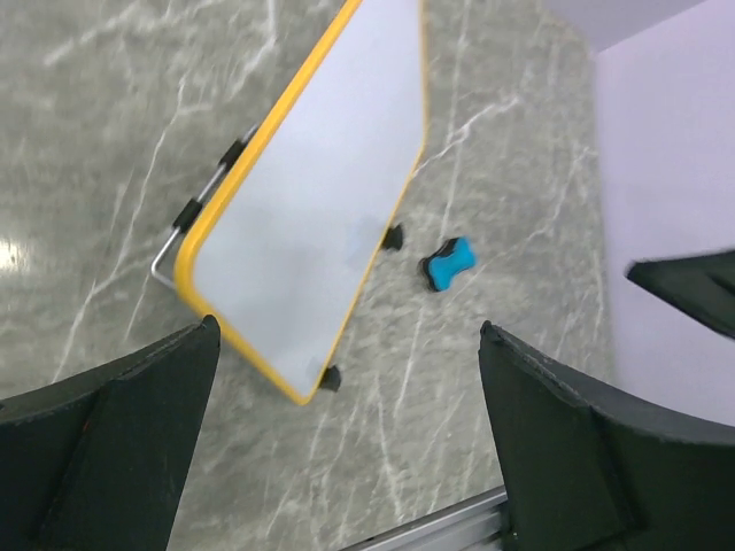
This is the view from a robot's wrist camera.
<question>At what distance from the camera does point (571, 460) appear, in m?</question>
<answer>0.083</answer>
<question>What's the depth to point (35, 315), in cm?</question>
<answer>26.9</answer>
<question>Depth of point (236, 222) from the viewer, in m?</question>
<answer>0.201</answer>
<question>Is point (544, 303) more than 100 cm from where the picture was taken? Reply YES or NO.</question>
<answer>NO.</answer>
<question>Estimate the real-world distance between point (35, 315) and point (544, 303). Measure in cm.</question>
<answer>57.8</answer>
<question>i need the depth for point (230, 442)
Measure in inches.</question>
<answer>13.2</answer>
